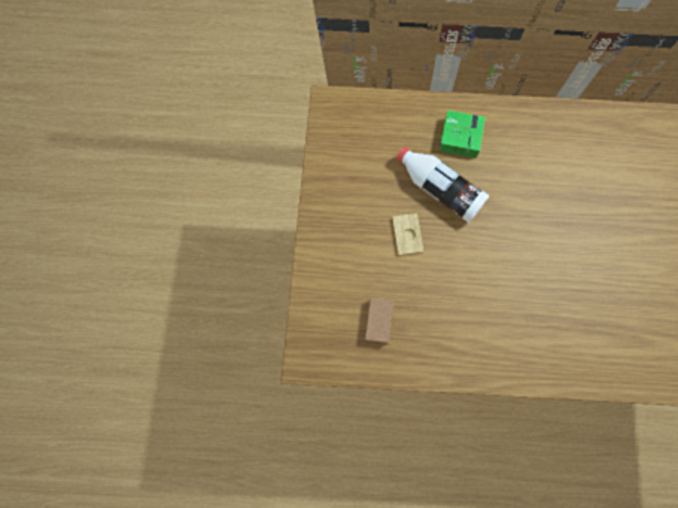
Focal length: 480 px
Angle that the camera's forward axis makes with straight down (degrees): 14
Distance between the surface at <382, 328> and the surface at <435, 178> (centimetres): 29.8
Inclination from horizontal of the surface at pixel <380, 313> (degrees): 0
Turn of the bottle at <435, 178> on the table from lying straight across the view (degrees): 39
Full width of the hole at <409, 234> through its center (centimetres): 2.5
